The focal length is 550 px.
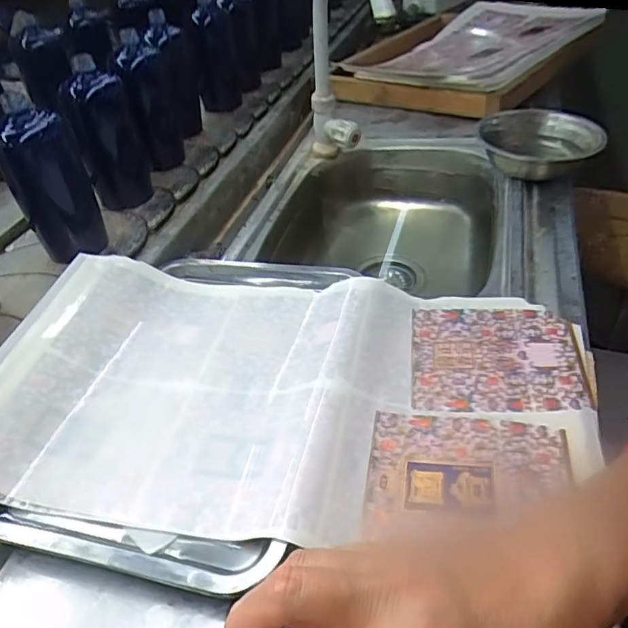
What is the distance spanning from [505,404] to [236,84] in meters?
0.898

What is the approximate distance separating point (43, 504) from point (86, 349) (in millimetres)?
157

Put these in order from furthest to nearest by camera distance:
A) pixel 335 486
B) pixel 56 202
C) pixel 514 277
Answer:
1. pixel 56 202
2. pixel 514 277
3. pixel 335 486

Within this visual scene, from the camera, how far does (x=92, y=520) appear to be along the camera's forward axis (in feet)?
1.360

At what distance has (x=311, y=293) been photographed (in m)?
0.590

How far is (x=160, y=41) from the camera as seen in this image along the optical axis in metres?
0.907

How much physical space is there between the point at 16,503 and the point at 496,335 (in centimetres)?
43.0

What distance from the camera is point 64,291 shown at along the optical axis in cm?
56.4

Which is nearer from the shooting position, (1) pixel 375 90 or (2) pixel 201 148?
(2) pixel 201 148

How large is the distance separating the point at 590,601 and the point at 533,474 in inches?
7.73

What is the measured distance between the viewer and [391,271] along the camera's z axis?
0.773m

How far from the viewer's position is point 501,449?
41.8 centimetres

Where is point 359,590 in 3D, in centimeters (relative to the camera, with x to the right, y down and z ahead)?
(1.7, 10.4, 20.5)

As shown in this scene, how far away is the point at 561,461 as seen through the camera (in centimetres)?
40.1

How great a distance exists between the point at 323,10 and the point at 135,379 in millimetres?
529

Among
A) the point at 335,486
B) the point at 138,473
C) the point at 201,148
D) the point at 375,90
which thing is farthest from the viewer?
the point at 375,90

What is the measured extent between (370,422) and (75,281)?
13.64 inches

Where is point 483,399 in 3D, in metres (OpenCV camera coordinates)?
(0.141, 0.071, 0.455)

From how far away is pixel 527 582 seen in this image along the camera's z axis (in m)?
0.210

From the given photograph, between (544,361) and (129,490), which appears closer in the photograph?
(129,490)

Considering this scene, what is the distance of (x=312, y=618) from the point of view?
20.1cm

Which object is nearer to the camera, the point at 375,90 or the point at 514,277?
the point at 514,277

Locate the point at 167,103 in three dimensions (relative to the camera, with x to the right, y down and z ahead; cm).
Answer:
(-22.9, -32.8, 85.5)
